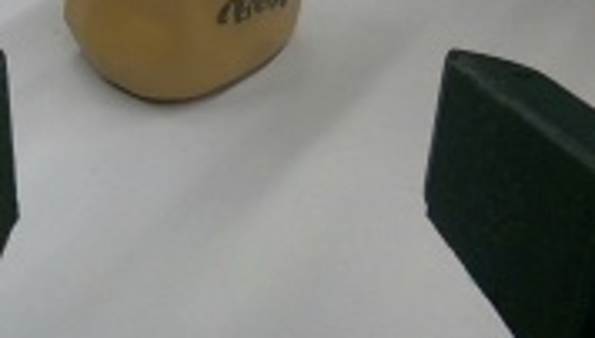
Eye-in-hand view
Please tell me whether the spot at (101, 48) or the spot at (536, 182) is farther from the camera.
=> The spot at (101, 48)
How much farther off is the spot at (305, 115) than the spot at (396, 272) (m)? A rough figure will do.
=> 0.04 metres
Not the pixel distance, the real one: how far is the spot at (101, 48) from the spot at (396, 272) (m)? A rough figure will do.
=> 0.12 metres
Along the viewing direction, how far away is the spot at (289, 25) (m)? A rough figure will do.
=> 0.26 metres
